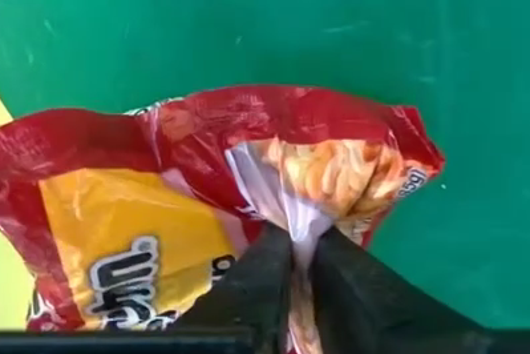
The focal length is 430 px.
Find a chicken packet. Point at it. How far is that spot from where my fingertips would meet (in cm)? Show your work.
Where the fingertips would meet: pixel (300, 240), depth ≈ 11.0 cm
Chicken packet: pixel (130, 198), depth ≈ 9.3 cm
Ahead = object depth - fingertip depth = 9.3 - 11.0 = -1.7 cm
Right of the fingertips ≈ -3.8 cm
Down from the fingertips ≈ -1.2 cm
Distance = √(ahead² + right² + down²) = √((-1.7)² + (-3.8)² + (-1.2)²) = 4.3 cm
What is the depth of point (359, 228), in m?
0.101
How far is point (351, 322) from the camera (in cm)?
6.7
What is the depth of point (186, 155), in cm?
9.5
